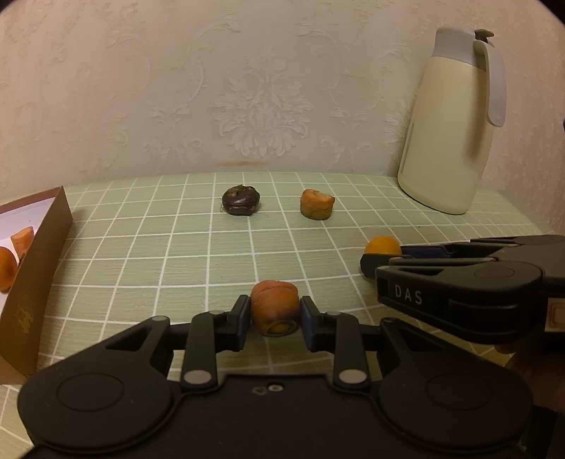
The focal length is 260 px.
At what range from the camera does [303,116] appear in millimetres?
356

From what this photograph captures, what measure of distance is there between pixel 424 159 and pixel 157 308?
1.173 feet

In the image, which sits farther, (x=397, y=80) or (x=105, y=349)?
(x=397, y=80)

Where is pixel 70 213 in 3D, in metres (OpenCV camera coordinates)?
(-0.242, -0.029, 0.236)

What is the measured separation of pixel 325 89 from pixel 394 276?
0.32 meters

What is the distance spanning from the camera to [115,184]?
12.48 inches

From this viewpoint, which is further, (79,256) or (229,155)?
(229,155)

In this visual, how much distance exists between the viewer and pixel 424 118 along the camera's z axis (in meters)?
0.29

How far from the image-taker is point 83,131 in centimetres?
29.3

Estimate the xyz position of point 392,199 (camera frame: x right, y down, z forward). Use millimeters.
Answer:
(159, -54, 339)

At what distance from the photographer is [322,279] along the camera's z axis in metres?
0.21

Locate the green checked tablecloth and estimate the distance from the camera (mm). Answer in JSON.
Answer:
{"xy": [176, 254], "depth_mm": 216}

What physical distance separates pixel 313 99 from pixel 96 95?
32.2 cm

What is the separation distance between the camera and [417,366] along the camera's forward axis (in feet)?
0.20

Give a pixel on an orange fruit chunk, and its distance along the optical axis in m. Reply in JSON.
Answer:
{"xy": [316, 204], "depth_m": 0.267}

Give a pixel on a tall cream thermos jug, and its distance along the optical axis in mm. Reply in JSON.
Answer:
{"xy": [451, 123], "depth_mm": 259}

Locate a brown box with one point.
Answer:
(35, 265)

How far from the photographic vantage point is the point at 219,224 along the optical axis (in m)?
0.26

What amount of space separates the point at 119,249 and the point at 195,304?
103 millimetres

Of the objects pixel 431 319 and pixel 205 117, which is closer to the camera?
pixel 431 319

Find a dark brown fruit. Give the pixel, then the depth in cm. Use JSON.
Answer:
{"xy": [242, 201], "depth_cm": 26.6}

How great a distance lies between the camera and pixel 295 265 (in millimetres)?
217
